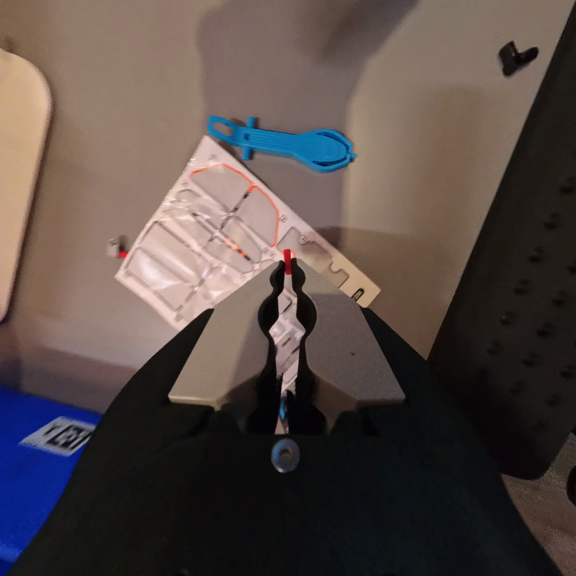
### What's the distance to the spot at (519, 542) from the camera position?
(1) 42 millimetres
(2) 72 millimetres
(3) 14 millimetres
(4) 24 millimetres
(1)

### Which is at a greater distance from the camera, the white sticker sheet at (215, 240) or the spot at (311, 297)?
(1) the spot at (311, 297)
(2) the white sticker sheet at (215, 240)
(2)

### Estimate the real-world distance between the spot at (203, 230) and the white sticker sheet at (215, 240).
12 millimetres

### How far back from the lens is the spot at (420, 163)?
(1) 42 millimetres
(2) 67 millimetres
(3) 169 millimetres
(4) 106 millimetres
(3)

